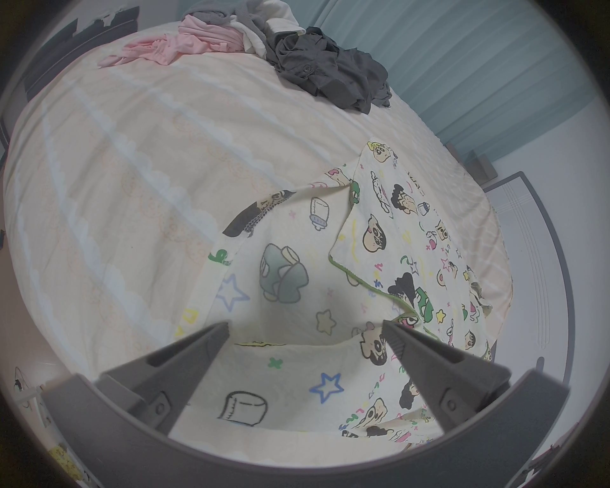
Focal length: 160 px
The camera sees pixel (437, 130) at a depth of 93 cm.
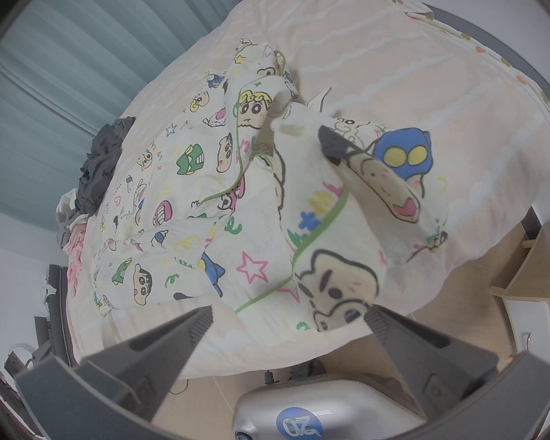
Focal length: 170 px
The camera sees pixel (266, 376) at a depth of 40 cm.
